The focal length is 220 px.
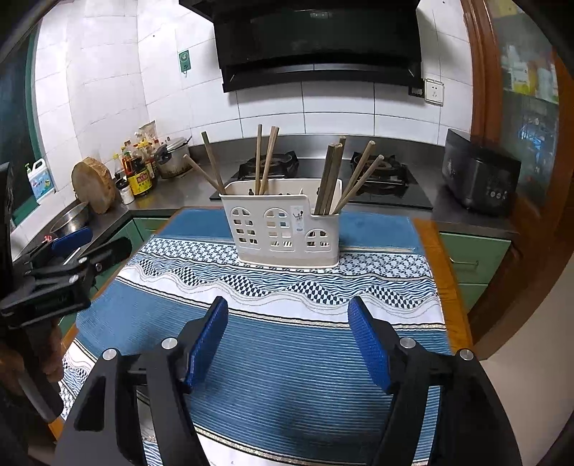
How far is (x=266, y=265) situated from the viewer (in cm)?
41.1

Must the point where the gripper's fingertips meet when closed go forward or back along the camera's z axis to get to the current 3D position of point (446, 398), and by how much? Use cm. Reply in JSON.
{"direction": "back", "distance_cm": 7.8}

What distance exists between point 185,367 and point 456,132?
0.894 metres

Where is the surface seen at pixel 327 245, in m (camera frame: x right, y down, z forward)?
(0.068, 0.002, 0.362)

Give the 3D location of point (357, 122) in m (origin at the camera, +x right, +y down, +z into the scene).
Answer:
(0.329, -0.559, 0.871)

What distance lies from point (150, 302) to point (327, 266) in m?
0.343

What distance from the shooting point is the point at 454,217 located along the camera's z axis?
1.732ft

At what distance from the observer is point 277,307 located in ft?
1.096

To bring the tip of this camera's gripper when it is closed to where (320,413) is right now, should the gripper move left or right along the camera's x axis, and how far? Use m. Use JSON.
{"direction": "right", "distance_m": 0.039}

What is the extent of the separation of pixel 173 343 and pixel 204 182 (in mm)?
953

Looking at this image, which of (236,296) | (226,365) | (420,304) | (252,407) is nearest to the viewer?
(252,407)

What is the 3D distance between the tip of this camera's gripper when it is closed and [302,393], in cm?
17.3

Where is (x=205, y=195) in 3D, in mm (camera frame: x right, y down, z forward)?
(-308, -185, 788)

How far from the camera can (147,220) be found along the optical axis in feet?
2.708

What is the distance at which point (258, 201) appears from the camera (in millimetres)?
329

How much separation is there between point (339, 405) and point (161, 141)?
5.034 ft

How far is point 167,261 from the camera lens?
1.488 feet

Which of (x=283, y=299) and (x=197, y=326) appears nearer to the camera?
(x=197, y=326)

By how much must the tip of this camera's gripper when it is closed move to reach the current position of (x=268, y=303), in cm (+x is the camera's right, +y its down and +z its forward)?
(-2.9, 5.8, 21.3)

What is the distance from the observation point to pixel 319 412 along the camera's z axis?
20.0 cm

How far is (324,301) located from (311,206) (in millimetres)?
163

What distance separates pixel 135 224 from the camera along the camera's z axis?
85.8 cm

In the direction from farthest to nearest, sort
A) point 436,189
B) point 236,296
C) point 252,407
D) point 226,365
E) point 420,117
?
point 420,117 > point 436,189 > point 236,296 > point 226,365 > point 252,407

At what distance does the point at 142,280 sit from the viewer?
40.7 cm

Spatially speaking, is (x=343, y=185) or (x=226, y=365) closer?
(x=226, y=365)

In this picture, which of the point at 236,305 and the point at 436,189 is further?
the point at 436,189

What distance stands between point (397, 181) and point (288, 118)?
589 mm
